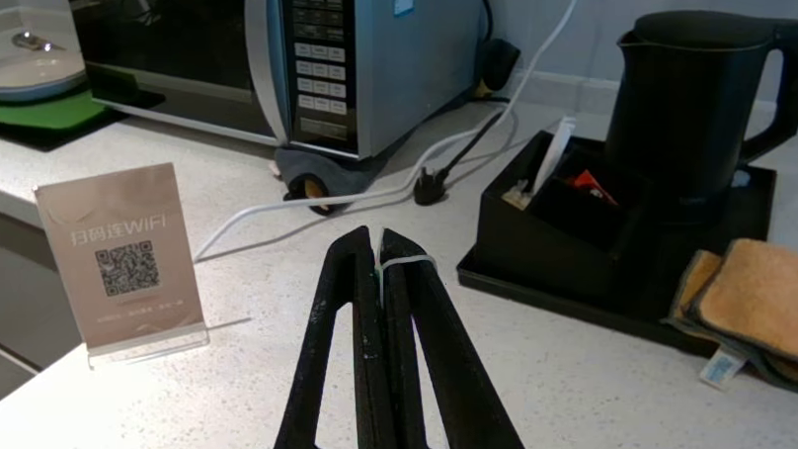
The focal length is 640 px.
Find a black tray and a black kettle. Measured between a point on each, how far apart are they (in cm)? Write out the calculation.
Black tray: pixel (632, 313), depth ≈ 52.0 cm
Black kettle: pixel (694, 50), depth ≈ 56.2 cm
Difference in the image plane ≈ 24.4 cm
Depth difference = 56.2 − 52.0 = 4.2 cm
Distance = √(difference in the image plane² + depth difference²) = √(24.4² + 4.2²) = 24.8 cm
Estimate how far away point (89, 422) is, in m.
0.476
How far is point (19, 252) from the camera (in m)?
0.912
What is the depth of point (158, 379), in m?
0.510
